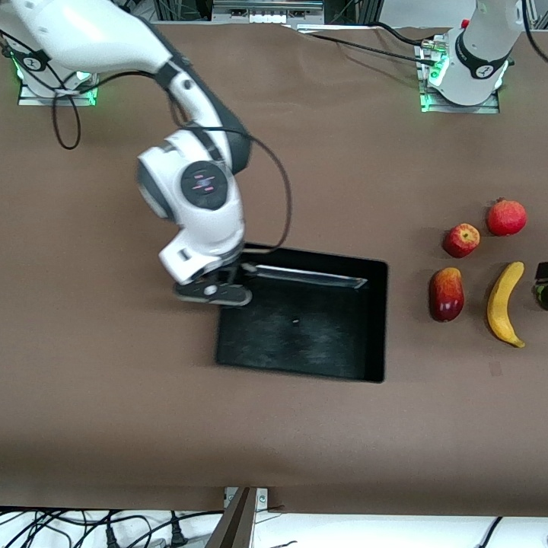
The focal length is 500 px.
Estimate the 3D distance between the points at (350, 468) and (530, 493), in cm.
34.9
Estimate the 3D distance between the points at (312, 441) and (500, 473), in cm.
37.4
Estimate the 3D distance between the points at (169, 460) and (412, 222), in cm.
74.5
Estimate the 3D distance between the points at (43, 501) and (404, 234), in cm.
94.1
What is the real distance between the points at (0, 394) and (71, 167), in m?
0.544
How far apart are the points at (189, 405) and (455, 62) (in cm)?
99.7
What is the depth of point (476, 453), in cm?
99.1
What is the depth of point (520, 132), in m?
1.230
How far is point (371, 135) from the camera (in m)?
1.231
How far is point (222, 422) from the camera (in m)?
1.010
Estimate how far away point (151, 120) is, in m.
1.246
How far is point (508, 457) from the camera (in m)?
0.988
